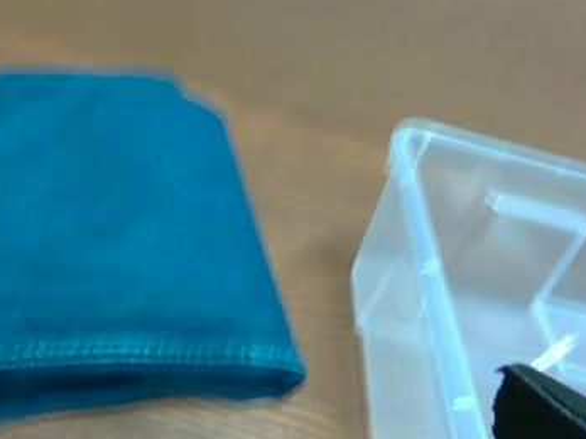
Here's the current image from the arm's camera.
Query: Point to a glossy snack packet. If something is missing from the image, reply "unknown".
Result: unknown
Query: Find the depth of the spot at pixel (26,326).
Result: Maybe 282 mm.
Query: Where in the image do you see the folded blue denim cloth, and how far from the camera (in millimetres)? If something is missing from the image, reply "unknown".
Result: (102,230), 345 mm
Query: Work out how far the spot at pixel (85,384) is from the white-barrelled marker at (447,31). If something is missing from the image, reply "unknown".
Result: unknown
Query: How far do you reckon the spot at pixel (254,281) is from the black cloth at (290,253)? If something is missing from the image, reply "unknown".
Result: unknown
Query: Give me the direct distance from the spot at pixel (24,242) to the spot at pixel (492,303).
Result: About 389 mm apart.
